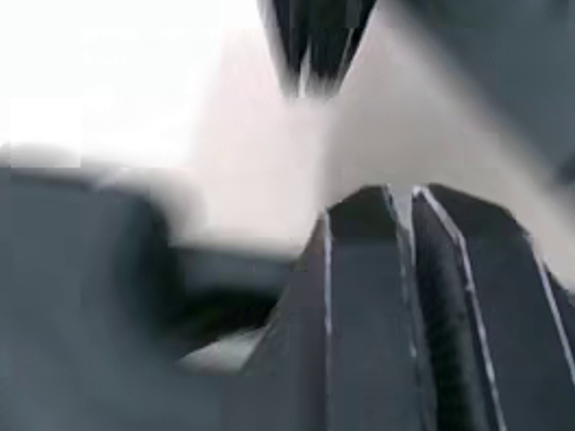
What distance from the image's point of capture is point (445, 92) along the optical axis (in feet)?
0.993

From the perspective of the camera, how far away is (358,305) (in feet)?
0.223

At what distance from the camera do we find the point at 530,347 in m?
0.063

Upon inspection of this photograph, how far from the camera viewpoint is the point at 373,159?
27.3 centimetres

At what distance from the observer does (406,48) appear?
32.1 centimetres

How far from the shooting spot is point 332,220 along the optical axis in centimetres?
8.1

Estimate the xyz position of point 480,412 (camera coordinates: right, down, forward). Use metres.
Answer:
(0.014, 0.014, 0.061)

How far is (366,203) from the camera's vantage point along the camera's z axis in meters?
0.085

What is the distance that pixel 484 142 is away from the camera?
0.282 meters

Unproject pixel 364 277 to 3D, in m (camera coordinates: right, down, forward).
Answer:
(0.006, 0.005, 0.071)

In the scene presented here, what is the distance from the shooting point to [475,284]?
0.225ft

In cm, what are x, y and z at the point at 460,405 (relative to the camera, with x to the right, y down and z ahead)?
(1.3, 1.4, 6.3)
